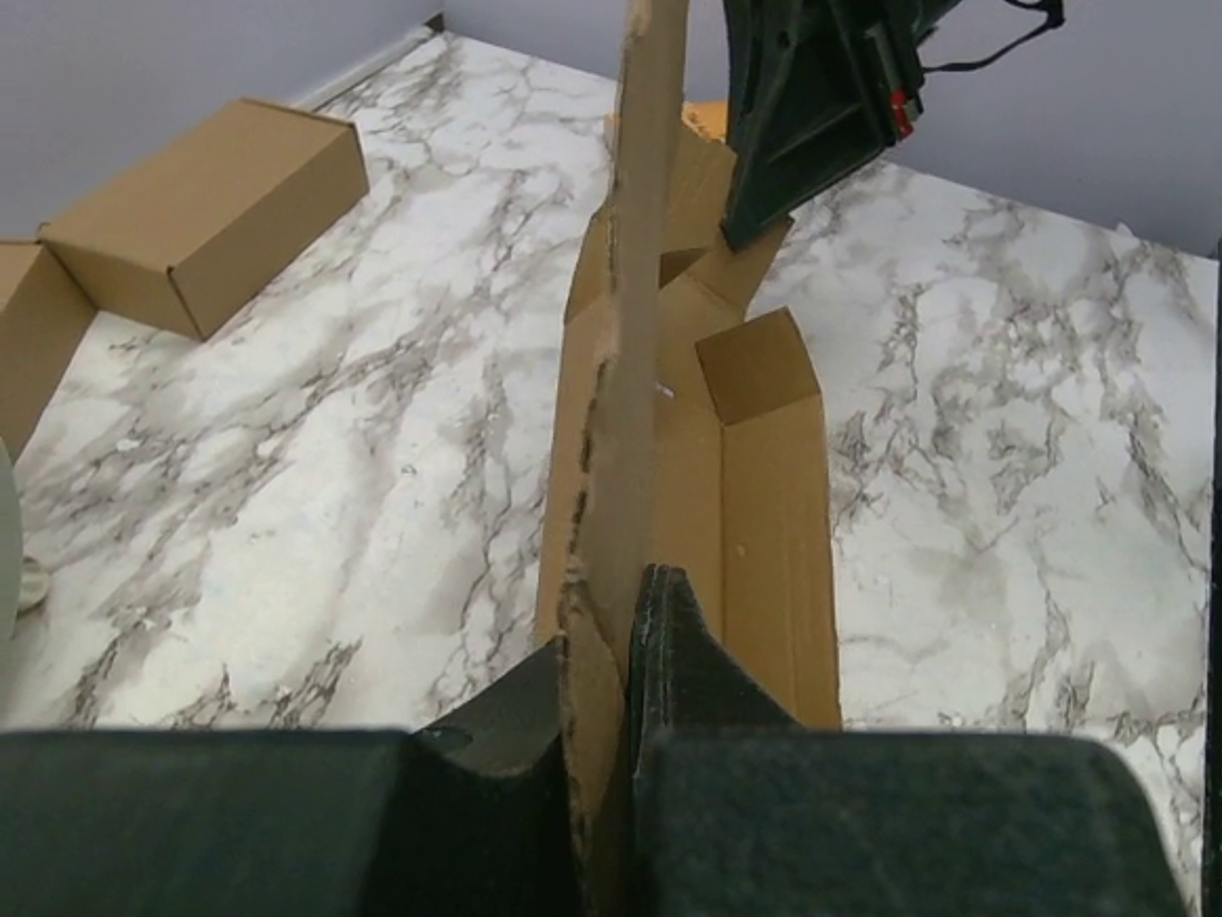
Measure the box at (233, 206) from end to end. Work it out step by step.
Physical span ≈ 19.6 cm
Endpoints: (94, 302), (349, 127)
Span in pixels = sqrt((349 - 94)^2 + (302 - 127)^2) = 309 px
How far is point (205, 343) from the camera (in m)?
0.49
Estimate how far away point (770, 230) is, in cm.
36.5
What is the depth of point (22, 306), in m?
0.44
